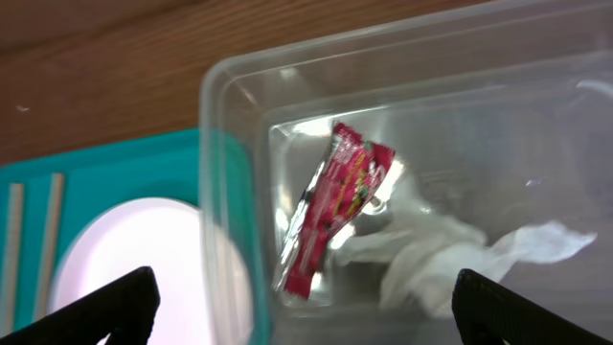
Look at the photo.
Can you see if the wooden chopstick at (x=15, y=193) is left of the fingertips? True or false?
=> true
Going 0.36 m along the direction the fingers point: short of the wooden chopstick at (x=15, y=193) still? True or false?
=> false
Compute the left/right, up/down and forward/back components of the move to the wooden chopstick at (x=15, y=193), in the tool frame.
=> left by 0.307 m, then down by 0.085 m, then forward by 0.213 m
